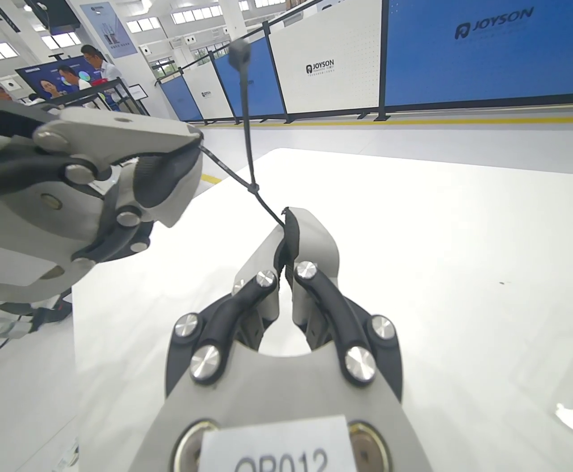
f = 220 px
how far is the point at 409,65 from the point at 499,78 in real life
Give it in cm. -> The distance is about 66.1 cm.
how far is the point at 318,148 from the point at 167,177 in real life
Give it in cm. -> The distance is about 208.1 cm.
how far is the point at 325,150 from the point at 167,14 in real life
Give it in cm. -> The distance is about 509.6 cm.
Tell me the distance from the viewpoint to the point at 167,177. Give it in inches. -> Its depth is about 3.7 in.
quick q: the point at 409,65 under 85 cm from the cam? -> no
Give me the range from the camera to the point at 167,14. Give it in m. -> 4.090 m, roughly.
